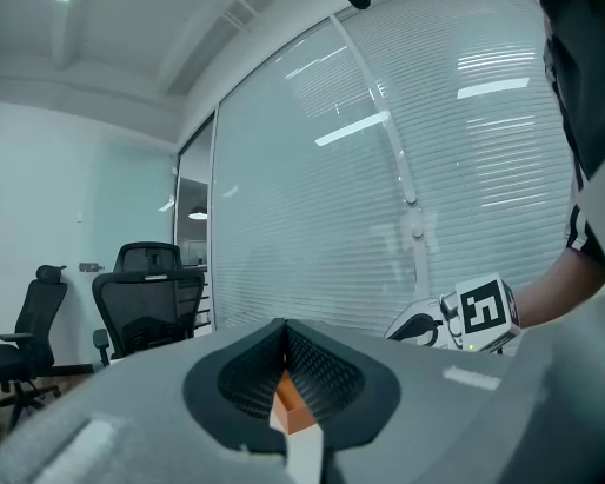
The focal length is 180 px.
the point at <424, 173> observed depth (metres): 0.46
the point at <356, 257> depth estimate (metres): 0.58
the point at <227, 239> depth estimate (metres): 0.94
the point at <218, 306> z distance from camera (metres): 0.98
